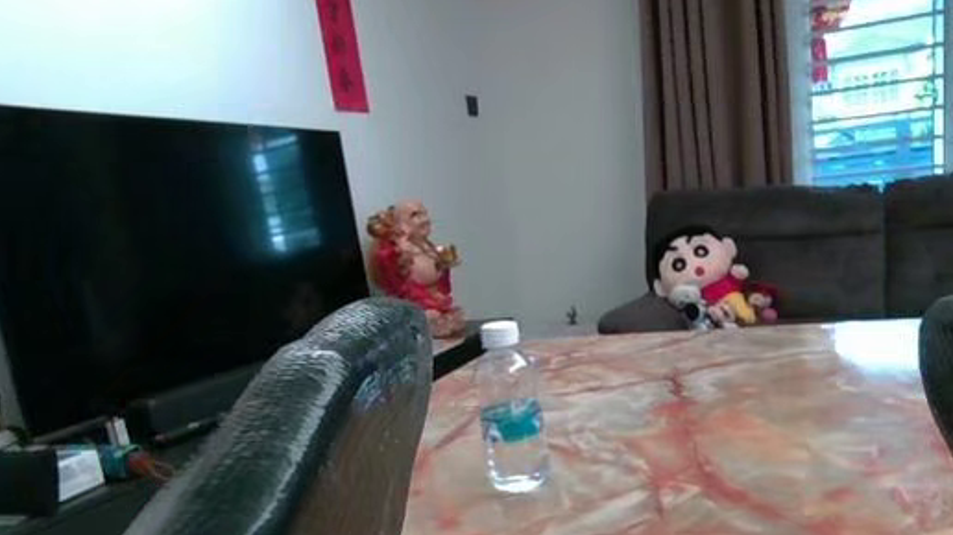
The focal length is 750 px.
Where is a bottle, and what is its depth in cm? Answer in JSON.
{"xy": [508, 377], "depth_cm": 60.0}
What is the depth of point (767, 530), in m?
0.500
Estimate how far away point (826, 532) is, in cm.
48.8
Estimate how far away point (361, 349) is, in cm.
7.7
